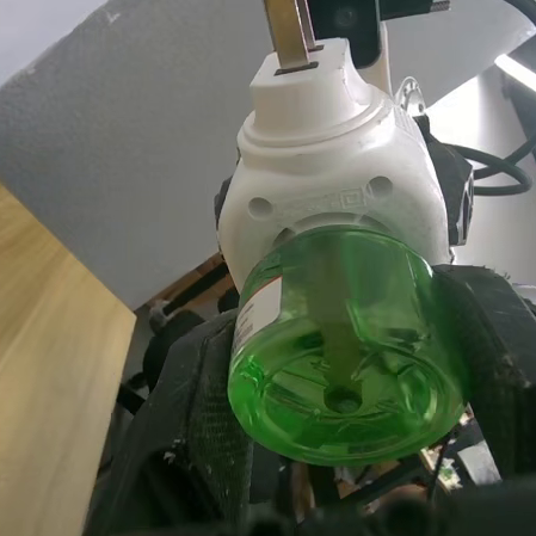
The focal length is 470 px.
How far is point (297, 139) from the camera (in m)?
0.096
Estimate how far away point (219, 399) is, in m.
0.078
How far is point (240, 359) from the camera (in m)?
0.078
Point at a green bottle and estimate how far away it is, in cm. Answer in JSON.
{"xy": [347, 371], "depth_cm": 7.9}
